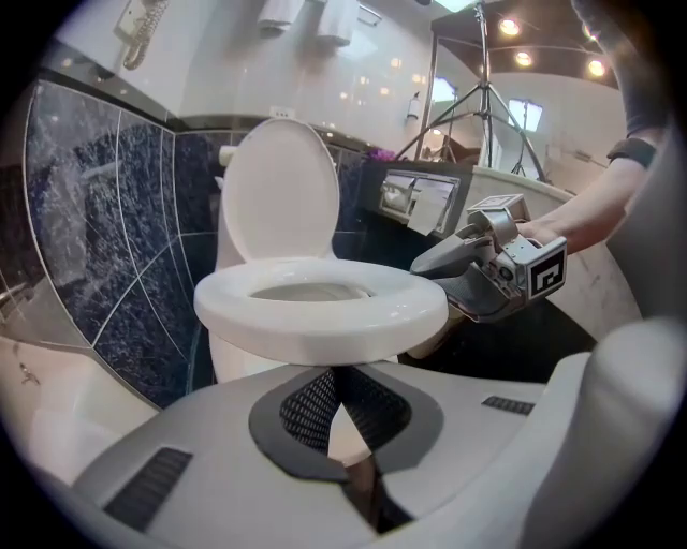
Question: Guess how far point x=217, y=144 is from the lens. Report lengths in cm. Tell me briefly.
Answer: Estimated at 41.9 cm.

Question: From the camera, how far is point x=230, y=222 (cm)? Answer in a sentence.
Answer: The camera is 38.9 cm from point x=230, y=222.

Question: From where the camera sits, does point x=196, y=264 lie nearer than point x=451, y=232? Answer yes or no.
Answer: no

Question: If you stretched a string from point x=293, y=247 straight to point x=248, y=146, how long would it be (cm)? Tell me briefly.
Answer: Around 32.8 cm, point to point.

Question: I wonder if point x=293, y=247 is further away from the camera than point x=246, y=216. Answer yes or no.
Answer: yes

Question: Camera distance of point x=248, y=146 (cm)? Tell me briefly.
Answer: Roughly 34.5 cm from the viewpoint.

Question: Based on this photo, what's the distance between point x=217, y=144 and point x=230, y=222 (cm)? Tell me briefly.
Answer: 37.5 cm

